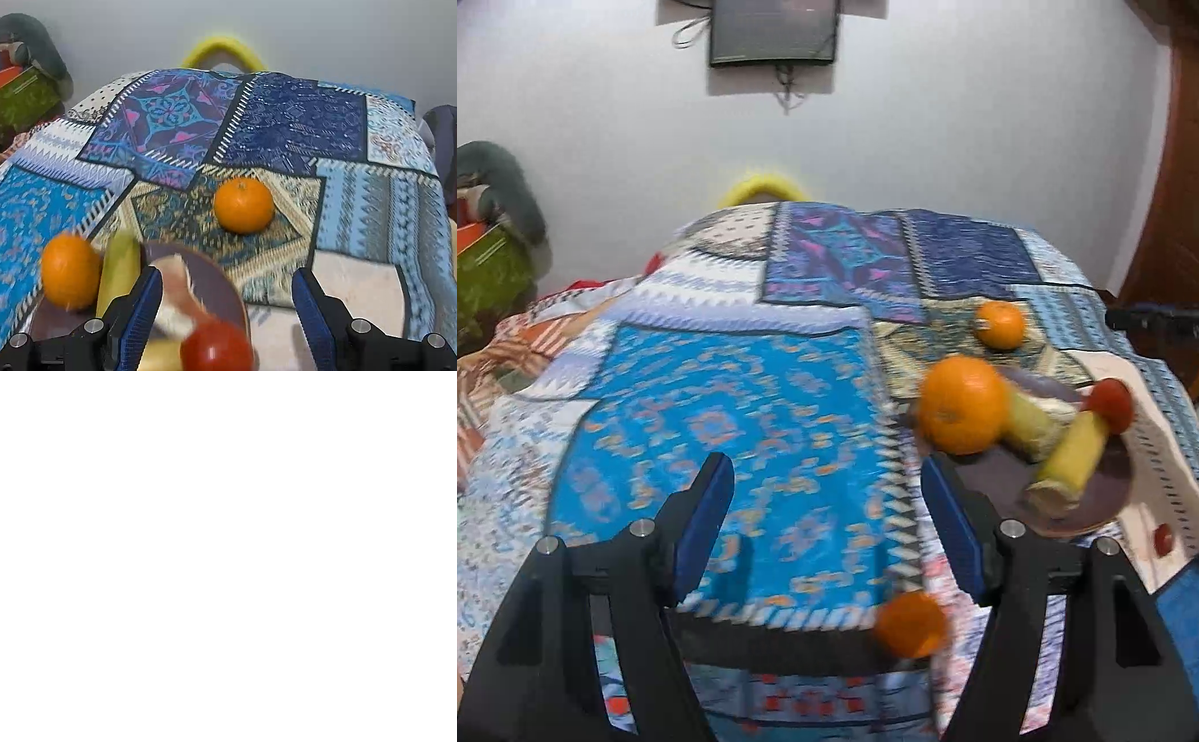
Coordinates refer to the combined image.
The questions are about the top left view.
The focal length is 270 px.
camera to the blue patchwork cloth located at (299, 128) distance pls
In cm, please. About 36.5 centimeters.
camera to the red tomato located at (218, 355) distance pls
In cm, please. About 13.4 centimeters.
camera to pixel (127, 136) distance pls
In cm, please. About 38.0 centimeters.
